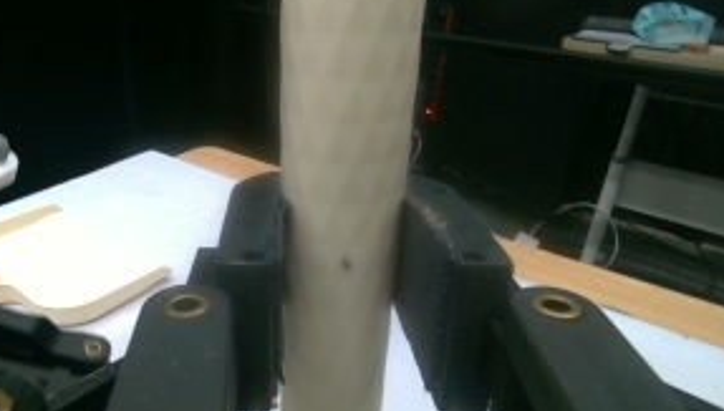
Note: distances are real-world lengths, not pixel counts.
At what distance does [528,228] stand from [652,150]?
443 mm

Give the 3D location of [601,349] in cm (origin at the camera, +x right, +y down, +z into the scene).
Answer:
(2.8, 1.7, 6.8)

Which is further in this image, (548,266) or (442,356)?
(548,266)

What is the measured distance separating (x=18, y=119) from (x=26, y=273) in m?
0.877

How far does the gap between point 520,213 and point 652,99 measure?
543mm

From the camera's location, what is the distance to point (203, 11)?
5.007 ft

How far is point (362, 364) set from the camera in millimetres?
99

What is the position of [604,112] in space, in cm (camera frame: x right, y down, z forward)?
(69.2, -27.1, 168.1)

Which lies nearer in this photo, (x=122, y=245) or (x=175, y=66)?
(x=122, y=245)

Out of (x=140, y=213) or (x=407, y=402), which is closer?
(x=407, y=402)

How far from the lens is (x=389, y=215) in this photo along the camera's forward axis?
9.2 cm

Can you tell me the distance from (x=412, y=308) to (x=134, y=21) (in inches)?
57.12

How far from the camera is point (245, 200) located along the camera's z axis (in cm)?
9.4

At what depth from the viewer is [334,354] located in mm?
96

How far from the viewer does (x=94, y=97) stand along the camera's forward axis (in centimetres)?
127.8

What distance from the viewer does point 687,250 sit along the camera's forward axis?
174.4 centimetres

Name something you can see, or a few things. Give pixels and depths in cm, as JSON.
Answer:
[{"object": "round handle", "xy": [346, 155], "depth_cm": 8.5}]

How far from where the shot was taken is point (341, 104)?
83 millimetres
